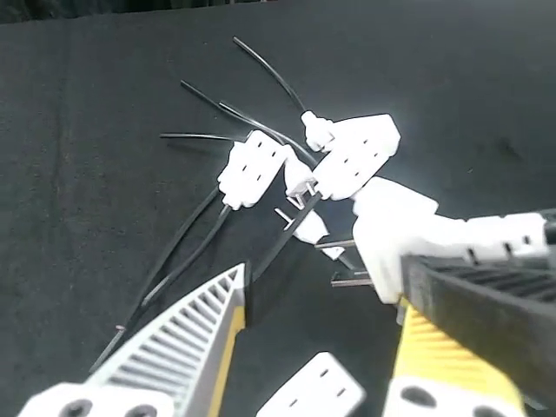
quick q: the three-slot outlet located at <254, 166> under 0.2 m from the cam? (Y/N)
N.
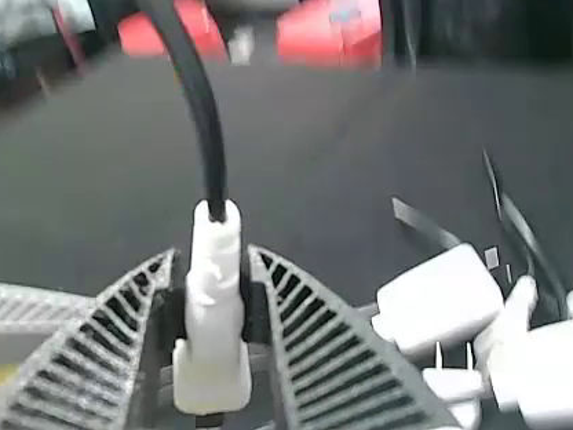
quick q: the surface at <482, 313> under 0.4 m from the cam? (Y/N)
Y.
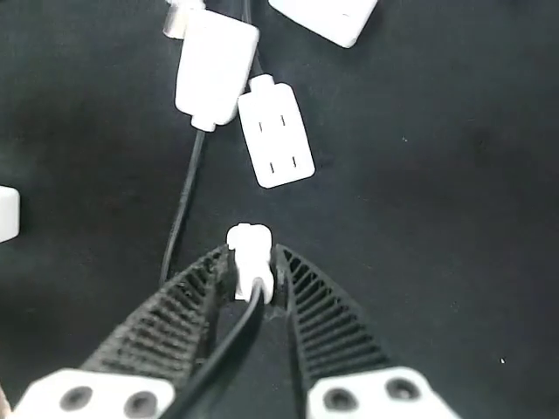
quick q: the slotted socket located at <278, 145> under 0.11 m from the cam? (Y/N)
N.
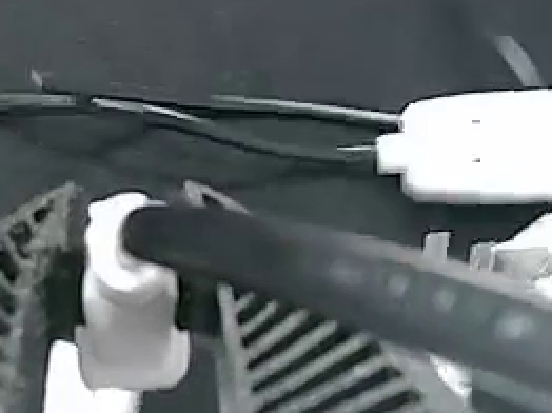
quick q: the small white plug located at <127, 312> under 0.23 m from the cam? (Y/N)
Y.
